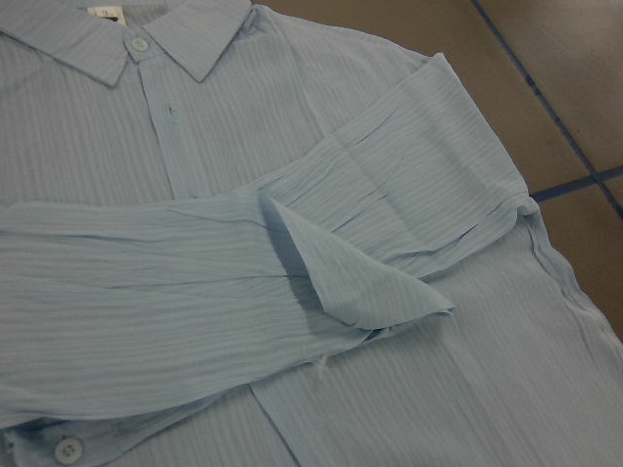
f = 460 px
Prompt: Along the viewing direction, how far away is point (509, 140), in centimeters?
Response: It's 45.6 cm away.

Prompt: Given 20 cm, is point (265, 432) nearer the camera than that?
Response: No.

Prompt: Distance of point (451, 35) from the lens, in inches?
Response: The camera is 19.8 in from point (451, 35).

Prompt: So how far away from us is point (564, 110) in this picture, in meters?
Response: 0.510 m or so.

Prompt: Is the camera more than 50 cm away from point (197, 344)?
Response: No.

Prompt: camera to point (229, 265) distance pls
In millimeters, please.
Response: It's roughly 300 mm from the lens.

